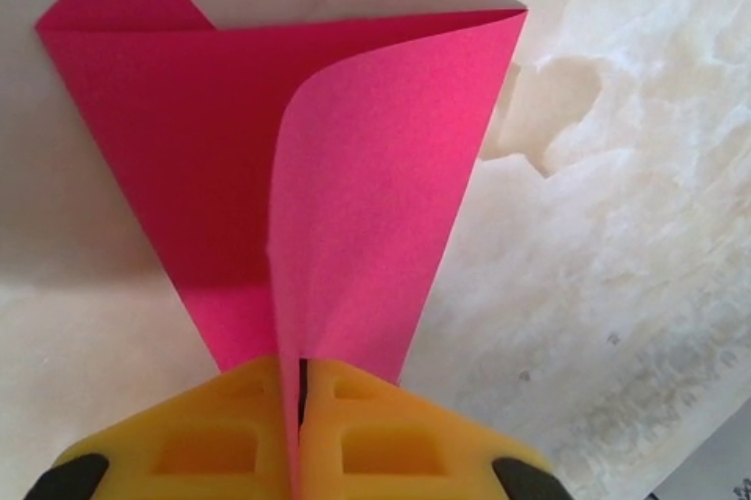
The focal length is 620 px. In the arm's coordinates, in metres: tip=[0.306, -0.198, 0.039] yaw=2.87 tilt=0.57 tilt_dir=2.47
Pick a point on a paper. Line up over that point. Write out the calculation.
Paper: pixel (290, 160)
Going straight down, the gripper lands at: (241, 300)
Error right in the image ≈ 0.010 m
Error up in the image ≈ 0.027 m
Image right, in the arm's axes = (cos(yaw), sin(yaw)) = (cos(2.87), sin(2.87)) = (-0.963, 0.268)
Image up, in the arm's axes = (-sin(yaw), cos(yaw)) = (-0.268, -0.963)
Move = error right · image right + error up · image up = 0.010 · (-0.963, 0.268) + 0.027 · (-0.268, -0.963) = (-0.017, -0.023) m
Goal = tip + move = (0.306, -0.198) + (-0.017, -0.023) = (0.289, -0.221) m
Length of the move = √((-0.017)² + (-0.023)²) = 0.029 m
Lined up before the move (within 0.02 m)? 0.029 ≥ 0.02, so no
